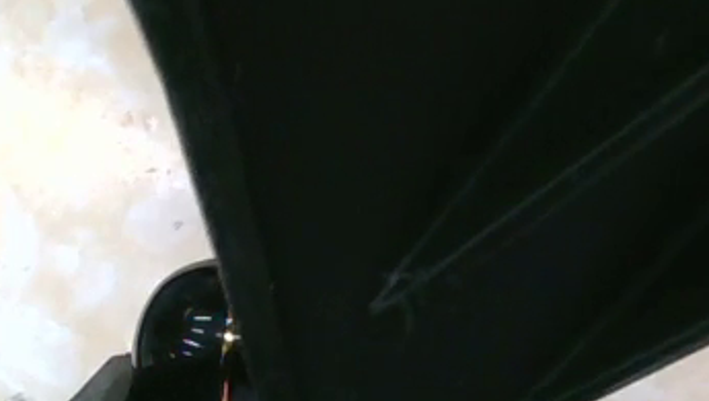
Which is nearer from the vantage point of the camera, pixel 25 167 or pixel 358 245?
pixel 358 245

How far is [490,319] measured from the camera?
78 mm

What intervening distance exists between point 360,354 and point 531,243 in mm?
18

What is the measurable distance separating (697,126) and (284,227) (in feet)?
0.101

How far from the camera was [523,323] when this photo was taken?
7.9 centimetres

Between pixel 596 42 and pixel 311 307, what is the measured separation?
0.031 m

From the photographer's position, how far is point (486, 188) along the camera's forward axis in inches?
2.72

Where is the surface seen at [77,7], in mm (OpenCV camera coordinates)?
(-103, -72, 332)

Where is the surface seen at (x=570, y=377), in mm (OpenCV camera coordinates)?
(20, 17, 83)

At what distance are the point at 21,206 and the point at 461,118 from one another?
29.1cm

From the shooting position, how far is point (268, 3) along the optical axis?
0.056m

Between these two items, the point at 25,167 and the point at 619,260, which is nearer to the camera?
the point at 619,260

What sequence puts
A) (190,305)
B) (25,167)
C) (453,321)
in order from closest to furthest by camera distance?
(453,321), (190,305), (25,167)

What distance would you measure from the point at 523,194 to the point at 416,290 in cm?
1.2

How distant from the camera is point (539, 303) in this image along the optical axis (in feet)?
0.253

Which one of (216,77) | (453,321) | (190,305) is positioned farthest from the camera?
(190,305)

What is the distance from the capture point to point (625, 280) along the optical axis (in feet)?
0.252

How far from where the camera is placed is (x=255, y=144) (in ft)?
0.203

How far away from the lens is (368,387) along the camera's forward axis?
0.082m

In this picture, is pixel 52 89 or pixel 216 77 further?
pixel 52 89

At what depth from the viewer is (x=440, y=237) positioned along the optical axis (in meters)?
0.072

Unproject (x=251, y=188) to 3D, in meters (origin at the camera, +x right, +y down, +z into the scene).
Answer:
(-0.007, -0.001, 0.064)
